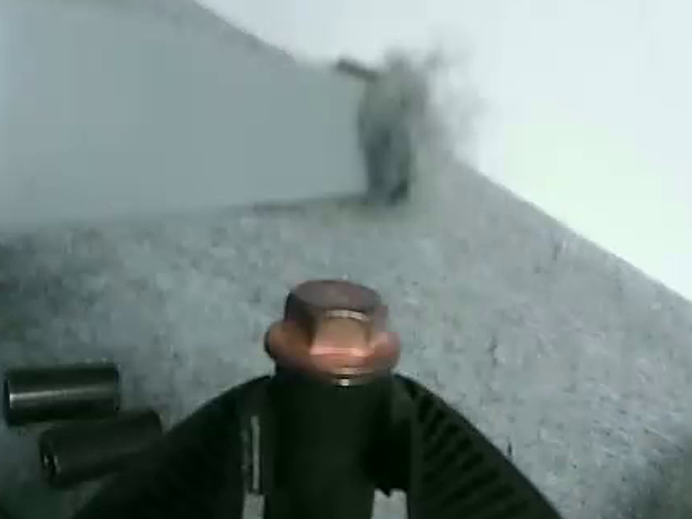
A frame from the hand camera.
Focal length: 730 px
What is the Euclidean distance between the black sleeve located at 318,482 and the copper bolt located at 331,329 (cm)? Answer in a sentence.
The distance separating the black sleeve located at 318,482 and the copper bolt located at 331,329 is roughly 2.5 centimeters.

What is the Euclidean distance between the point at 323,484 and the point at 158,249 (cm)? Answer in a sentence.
The distance separating the point at 323,484 and the point at 158,249 is roughly 22.9 centimeters.

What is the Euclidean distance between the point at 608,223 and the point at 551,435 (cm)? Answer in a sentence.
The distance separating the point at 608,223 and the point at 551,435 is roughly 19.6 centimeters.

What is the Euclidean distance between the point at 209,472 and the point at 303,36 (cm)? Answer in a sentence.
The distance separating the point at 209,472 and the point at 303,36 is roughly 48.0 centimeters.

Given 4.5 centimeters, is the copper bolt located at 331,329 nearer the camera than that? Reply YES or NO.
NO

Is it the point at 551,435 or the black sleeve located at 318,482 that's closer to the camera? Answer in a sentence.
Of the black sleeve located at 318,482 and the point at 551,435, the one nearer the lens is the black sleeve located at 318,482.

